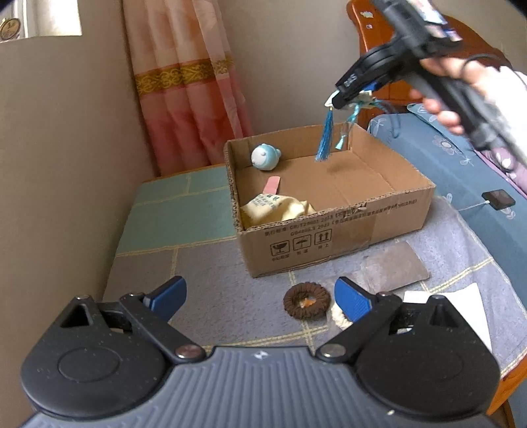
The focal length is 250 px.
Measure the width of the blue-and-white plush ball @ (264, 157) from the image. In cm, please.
4.8 centimetres

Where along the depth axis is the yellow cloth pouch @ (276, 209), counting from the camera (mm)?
299 millimetres

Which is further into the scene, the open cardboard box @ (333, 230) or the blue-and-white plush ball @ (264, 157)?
the blue-and-white plush ball

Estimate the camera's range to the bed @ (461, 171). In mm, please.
612 millimetres

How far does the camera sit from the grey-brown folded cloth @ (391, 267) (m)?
0.250 metres

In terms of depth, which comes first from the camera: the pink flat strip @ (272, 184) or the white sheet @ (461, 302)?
the white sheet

